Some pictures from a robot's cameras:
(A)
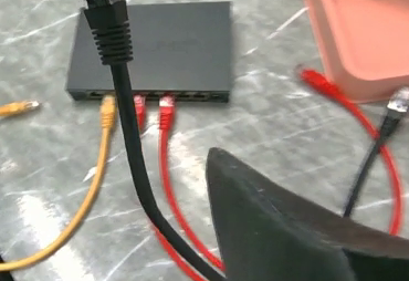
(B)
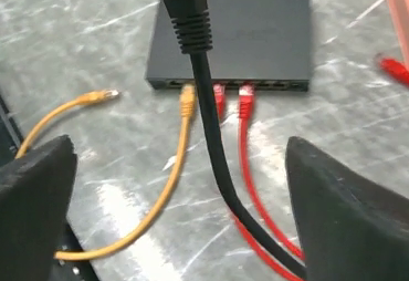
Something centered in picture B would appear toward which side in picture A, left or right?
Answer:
left
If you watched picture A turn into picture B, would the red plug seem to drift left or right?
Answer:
right
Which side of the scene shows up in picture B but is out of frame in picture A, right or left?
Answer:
left
